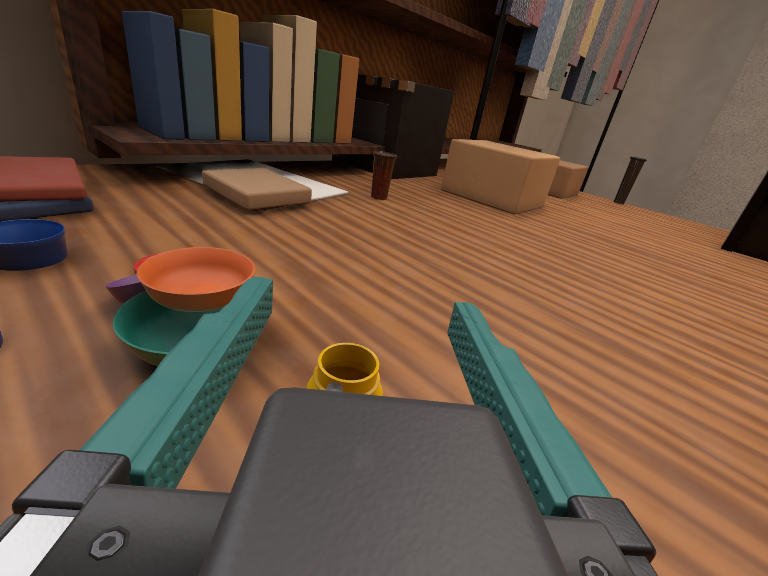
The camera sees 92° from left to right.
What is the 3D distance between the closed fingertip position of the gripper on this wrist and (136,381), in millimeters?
318

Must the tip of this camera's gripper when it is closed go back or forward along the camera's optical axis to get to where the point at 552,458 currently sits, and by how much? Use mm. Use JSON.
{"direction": "back", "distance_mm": 81}

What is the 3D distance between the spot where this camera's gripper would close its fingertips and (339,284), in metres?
0.442

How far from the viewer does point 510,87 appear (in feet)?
7.933

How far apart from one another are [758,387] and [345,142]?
120.0 centimetres

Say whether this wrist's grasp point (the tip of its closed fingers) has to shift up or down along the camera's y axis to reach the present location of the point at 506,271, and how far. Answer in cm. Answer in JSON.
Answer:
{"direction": "up", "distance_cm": 4.3}

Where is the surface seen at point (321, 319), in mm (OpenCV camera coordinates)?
(-86, 43, 509)

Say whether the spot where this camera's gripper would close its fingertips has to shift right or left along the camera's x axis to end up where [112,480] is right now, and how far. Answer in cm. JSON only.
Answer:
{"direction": "left", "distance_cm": 3.8}

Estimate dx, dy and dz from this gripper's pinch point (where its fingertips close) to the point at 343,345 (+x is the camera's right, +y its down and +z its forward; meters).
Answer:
(-0.026, 0.042, 0.155)

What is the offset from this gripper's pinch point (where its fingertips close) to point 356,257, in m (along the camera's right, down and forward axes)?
(-0.044, -0.067, 0.544)

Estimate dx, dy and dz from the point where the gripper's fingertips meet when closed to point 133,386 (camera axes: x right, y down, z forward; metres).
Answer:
(-0.234, 0.087, 0.191)

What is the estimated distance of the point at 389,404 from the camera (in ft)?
0.158

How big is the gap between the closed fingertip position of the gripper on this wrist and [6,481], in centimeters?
31.0

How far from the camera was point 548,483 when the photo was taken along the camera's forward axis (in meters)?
0.081

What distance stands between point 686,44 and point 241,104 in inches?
194.44

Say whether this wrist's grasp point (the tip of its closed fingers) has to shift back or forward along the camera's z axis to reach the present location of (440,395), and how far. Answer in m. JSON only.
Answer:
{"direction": "forward", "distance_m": 0.244}

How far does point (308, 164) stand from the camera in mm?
1421

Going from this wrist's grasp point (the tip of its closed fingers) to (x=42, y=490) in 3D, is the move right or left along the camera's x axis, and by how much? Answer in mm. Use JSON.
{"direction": "left", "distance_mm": 46}

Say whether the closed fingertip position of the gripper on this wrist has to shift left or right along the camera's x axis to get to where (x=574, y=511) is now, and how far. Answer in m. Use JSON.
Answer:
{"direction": "right", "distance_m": 0.048}

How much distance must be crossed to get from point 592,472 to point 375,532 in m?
0.075
